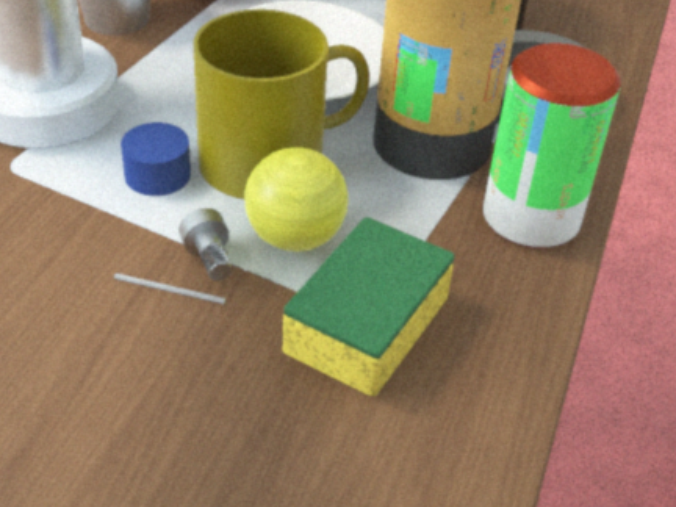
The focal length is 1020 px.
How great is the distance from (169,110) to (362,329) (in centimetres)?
29.4

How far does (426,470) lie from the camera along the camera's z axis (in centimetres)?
55.2

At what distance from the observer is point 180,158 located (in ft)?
2.272

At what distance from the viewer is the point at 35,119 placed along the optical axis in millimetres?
713

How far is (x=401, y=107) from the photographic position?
70.3 cm

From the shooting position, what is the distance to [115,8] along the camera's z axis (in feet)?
2.727

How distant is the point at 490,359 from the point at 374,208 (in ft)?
0.483

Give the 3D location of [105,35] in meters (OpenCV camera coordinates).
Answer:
(-0.196, -0.184, 0.852)

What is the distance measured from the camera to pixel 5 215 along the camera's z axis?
0.681 metres

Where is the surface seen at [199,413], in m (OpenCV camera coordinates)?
(-0.077, 0.089, 0.570)

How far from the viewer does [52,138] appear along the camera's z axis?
28.60 inches

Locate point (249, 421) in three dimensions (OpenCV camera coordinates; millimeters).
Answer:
(-49, 93, 568)

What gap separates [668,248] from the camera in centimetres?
184.2

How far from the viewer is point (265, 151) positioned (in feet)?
2.216
